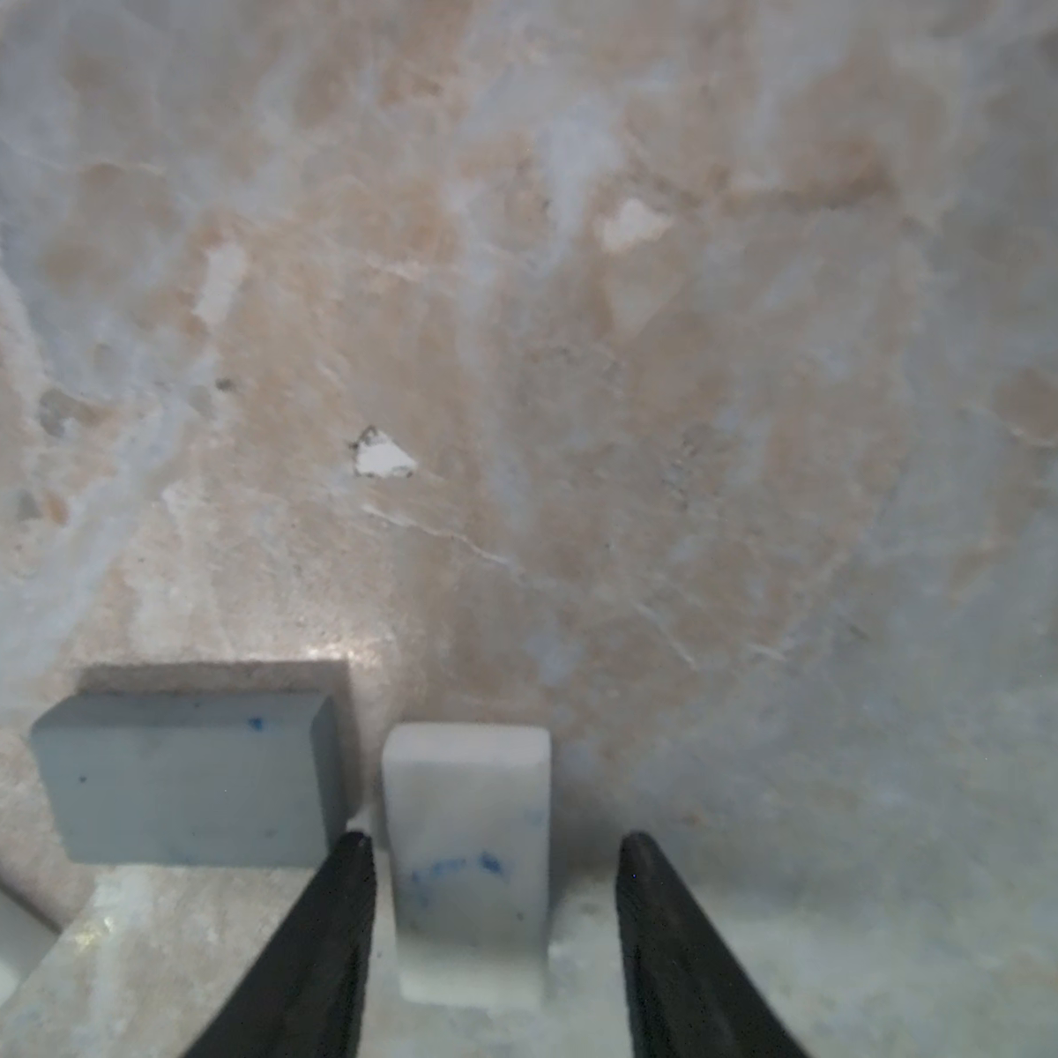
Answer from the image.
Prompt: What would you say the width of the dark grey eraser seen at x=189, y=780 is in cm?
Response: 2.5 centimetres.

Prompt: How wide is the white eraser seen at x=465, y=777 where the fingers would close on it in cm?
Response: 2.4 centimetres.

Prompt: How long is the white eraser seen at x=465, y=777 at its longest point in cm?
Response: 4.6 centimetres.

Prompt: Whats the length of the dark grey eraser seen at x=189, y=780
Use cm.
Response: 4.5 centimetres.

